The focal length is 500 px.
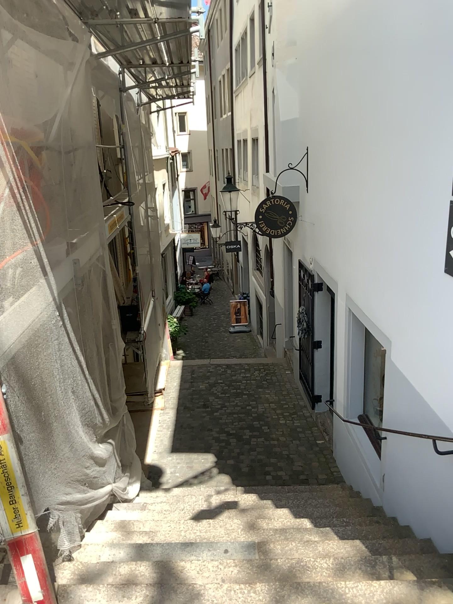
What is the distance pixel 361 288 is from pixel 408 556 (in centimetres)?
223

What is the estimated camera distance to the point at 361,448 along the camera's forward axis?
475cm

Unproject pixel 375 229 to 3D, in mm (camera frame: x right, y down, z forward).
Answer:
(1174, -567, 3992)

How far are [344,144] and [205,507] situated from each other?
11.5ft

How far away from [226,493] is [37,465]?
257 centimetres

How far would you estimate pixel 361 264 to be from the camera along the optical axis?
4441mm

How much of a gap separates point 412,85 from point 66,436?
3.05 m

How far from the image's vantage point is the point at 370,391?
4.43 metres

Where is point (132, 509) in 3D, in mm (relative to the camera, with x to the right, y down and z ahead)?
(-812, 1784, 4277)

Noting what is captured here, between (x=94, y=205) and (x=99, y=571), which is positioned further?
(x=94, y=205)

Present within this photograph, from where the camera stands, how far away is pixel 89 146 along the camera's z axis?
4320 mm

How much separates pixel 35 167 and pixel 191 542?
258cm

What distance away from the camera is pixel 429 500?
321 cm

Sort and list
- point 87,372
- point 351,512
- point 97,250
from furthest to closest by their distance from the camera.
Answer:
point 97,250 > point 351,512 > point 87,372

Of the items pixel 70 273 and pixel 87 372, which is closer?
pixel 70 273

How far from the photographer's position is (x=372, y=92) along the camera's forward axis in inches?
151

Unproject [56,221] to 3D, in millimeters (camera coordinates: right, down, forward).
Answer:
(-1072, -492, 3150)

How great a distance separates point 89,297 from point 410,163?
2.59 meters

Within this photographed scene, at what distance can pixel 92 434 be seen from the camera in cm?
379

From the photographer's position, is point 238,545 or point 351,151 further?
point 351,151

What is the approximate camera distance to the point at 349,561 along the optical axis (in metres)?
2.87

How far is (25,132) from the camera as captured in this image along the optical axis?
102 inches

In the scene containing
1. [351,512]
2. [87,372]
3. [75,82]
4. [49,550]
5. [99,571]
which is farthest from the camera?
[351,512]
